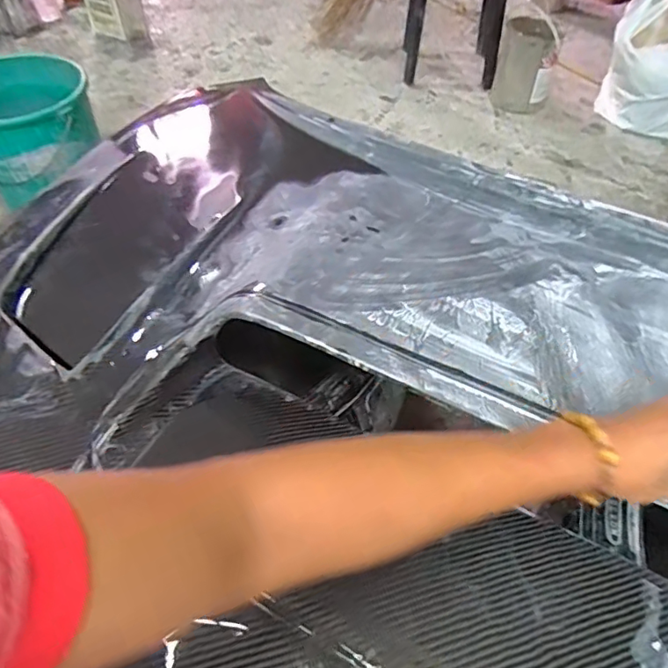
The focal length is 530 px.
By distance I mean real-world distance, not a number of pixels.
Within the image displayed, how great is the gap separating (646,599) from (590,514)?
11.0 centimetres

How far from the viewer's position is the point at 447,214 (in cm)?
73.6

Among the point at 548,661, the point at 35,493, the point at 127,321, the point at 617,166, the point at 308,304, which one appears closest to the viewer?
the point at 35,493

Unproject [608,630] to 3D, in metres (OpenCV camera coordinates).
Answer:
(0.224, 0.242, 0.410)

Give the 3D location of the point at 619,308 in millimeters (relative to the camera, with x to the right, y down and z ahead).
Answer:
(331, -30, 594)

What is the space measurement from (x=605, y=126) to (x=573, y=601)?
1486 mm

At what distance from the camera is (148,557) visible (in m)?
0.23

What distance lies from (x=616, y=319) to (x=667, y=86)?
1187 millimetres

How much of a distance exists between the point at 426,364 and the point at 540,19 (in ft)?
4.94

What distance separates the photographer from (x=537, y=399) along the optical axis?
467mm

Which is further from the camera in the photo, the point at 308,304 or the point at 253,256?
the point at 253,256

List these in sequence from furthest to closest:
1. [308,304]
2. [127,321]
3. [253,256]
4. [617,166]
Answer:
[617,166]
[253,256]
[127,321]
[308,304]

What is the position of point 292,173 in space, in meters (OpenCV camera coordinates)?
(-0.061, -0.241, 0.811)

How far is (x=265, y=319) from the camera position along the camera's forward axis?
525 millimetres

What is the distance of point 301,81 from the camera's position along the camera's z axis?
1669 mm

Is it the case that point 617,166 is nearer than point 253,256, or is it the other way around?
point 253,256

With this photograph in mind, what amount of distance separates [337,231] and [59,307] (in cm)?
54.4

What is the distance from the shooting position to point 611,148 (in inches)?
55.66

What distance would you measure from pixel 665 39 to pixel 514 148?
0.49 meters

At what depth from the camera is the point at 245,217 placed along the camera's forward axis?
731mm

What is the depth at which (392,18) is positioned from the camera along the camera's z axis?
2.16 meters

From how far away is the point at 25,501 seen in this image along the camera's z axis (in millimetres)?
219

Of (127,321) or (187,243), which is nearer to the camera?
(127,321)
